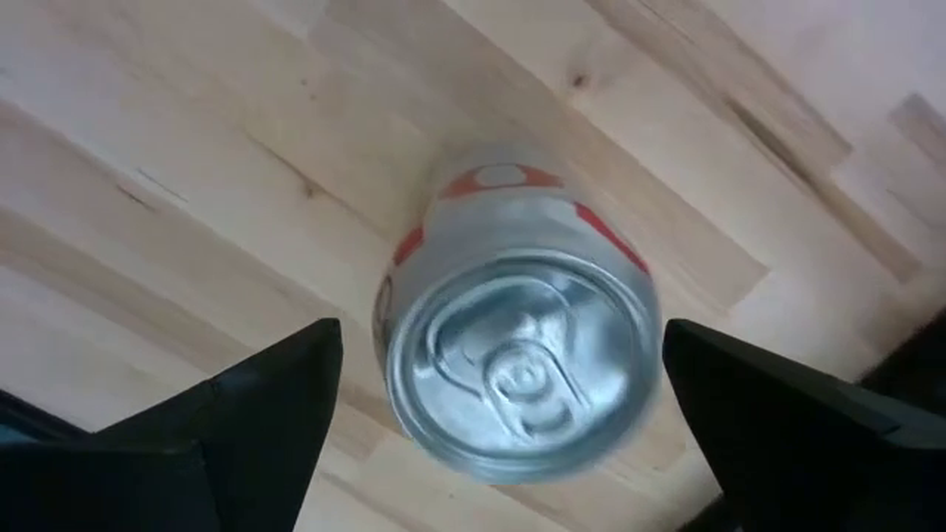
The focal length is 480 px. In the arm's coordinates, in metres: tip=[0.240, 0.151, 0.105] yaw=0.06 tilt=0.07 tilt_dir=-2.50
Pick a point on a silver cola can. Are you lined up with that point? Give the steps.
Silver cola can: at (518, 312)
Spot straight below the gripper: (515, 343)
Offset right in the image ≈ -0.001 m
Offset up in the image ≈ 0.015 m
Image right, in the arm's axes = (cos(yaw), sin(yaw)) = (cos(0.06), sin(0.06)) = (0.998, 0.060)
Image up, in the arm's axes = (-sin(yaw), cos(yaw)) = (-0.060, 0.998)
Move = offset right * image right + offset up * image up = -0.001 * (0.998, 0.060) + 0.015 * (-0.060, 0.998) = (-0.002, 0.015) m
Target = tip + move = (0.240, 0.151) + (-0.002, 0.015) = (0.238, 0.166) m
Distance to move = sqrt((-0.002)^2 + 0.015^2) = 0.015 m
Lined up (within 0.02 m)? 0.015 < 0.02, so yes
